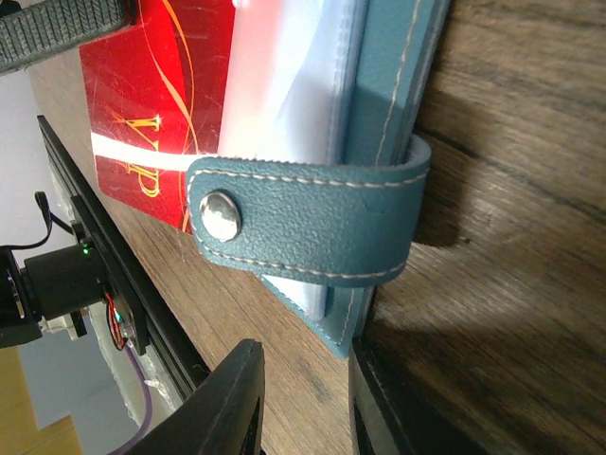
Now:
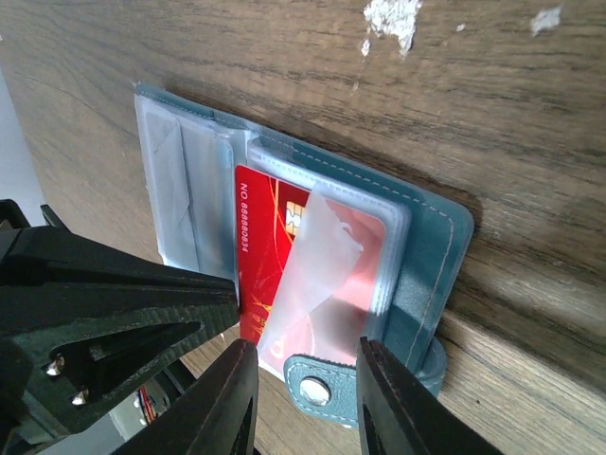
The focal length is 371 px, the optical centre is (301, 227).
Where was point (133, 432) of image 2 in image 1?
[116, 363]
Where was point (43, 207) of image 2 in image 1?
[39, 118]
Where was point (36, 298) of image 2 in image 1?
out of view
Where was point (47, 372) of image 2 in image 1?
out of view
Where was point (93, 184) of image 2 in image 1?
[67, 63]
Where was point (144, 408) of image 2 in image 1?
[115, 328]
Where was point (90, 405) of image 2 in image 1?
moved
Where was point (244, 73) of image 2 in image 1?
out of view
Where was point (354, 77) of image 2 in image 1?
out of view
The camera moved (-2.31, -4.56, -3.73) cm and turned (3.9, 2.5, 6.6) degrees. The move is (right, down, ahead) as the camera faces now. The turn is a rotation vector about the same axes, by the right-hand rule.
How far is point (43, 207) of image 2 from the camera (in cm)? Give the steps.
Match in image 1: (39, 118)
Lens distortion: small
Without the rotation = (39, 118) rotated by (-3.9, -2.5, -6.6) degrees = (8, 174)
Parallax in x = 8 − 43 = -35 px
Pixels from centre = 8 − 301 = -293 px
Depth = (focal length × move right − pixels from centre × move ahead) ÷ parallax = (371 × (-2.31) − (-293) × (-3.73)) ÷ (-35) = (-857.01 − 1092.89) ÷ (-35) = -1949.9 ÷ (-35) = 55.7 cm
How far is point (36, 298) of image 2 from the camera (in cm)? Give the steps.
Match in image 1: out of view, so can't triangulate
Estimated depth ≈ 11.4 cm
